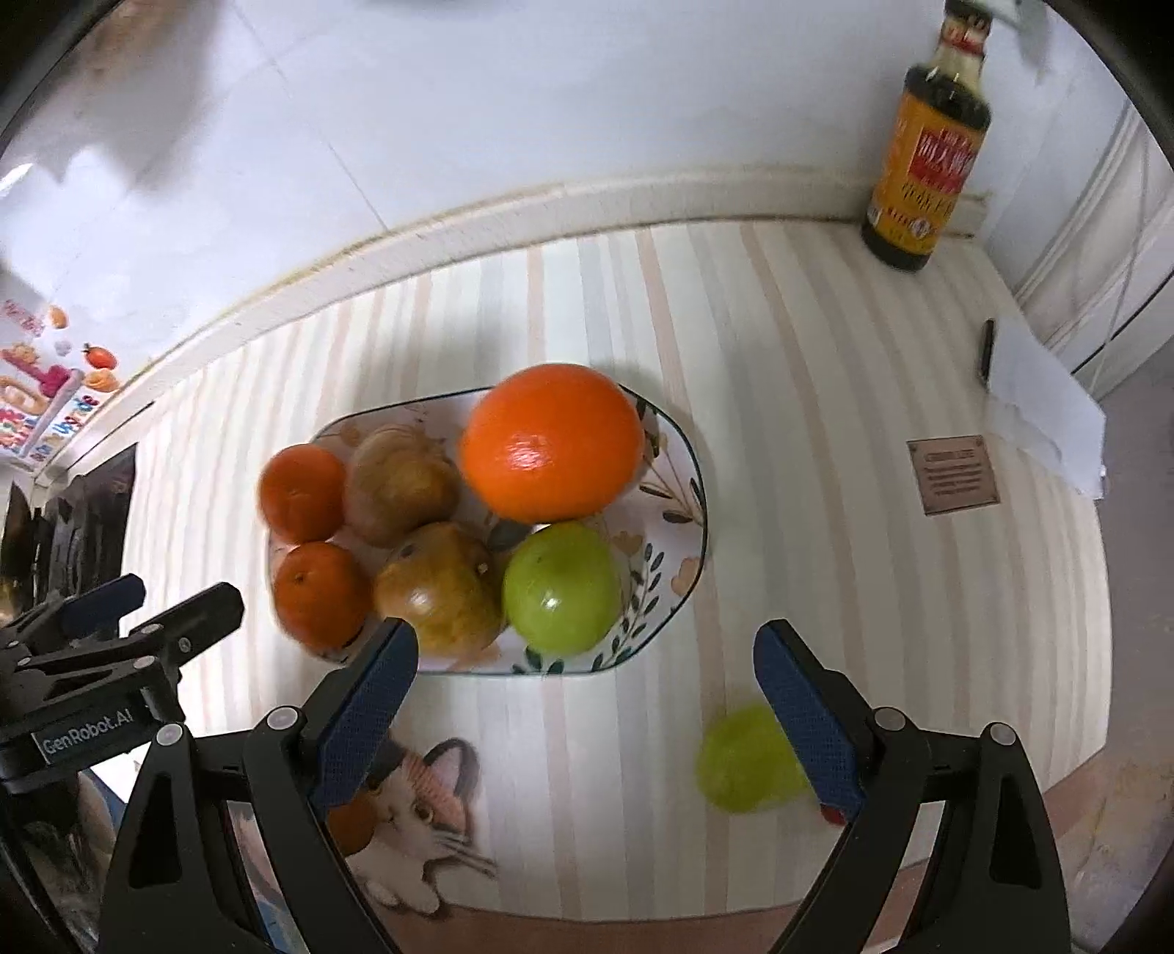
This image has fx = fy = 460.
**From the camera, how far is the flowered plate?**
21.8 cm.

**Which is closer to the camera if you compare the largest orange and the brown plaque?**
The largest orange.

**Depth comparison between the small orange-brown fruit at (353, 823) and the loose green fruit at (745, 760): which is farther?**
The small orange-brown fruit.

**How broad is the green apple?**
5.4 cm.

